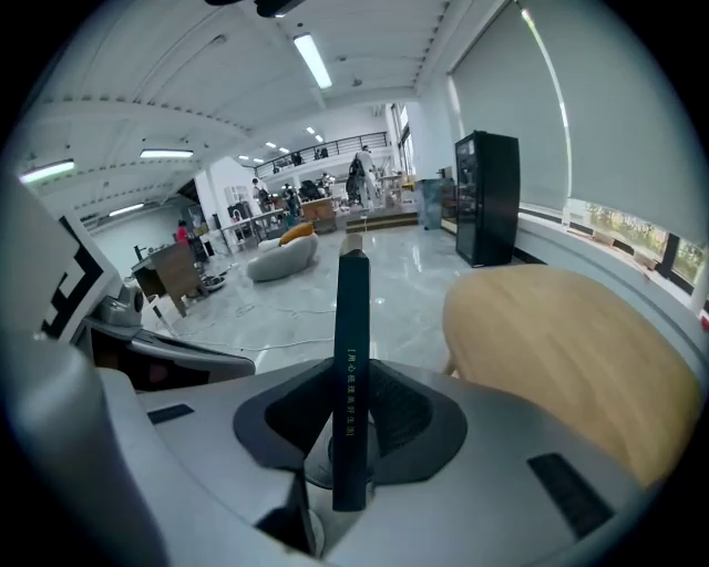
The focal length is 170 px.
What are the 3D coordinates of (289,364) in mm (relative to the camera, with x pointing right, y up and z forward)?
(-306, -403, 703)

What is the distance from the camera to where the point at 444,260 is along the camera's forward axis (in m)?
1.405

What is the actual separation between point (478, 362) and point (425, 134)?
405.0 cm

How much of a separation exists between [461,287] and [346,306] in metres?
0.290

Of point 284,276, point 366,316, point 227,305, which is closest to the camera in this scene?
point 366,316

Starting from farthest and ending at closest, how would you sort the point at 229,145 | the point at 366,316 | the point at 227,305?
1. the point at 229,145
2. the point at 227,305
3. the point at 366,316

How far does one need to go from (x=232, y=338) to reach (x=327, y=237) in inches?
99.72

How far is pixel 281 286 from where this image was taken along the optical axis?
1495 millimetres

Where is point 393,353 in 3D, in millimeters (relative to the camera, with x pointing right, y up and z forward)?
(168, -326, 681)

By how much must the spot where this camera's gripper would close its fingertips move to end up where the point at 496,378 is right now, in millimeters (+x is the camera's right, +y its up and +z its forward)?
(162, -56, 27)

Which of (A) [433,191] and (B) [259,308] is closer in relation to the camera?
(B) [259,308]

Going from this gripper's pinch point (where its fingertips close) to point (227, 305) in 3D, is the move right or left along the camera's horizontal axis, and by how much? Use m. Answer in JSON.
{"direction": "left", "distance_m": 1.188}

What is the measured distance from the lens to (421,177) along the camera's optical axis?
3.579 meters

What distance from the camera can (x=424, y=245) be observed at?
1858 mm

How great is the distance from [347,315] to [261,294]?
1570 mm

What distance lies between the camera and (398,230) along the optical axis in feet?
8.750

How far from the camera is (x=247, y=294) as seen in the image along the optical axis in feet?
4.818

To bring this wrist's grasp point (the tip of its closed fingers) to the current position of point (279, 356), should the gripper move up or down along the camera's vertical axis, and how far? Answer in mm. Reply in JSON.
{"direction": "down", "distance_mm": 336}

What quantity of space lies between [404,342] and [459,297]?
52.1 centimetres

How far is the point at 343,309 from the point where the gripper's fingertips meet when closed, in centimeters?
3.3

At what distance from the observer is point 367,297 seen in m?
0.109

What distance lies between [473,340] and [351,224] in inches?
127.86

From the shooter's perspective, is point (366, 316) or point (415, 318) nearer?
point (366, 316)

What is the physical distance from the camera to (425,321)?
817mm

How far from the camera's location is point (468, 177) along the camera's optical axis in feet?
3.359

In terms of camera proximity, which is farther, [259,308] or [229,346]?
[259,308]

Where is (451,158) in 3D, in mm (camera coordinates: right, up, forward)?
(1466, 1832, 2010)
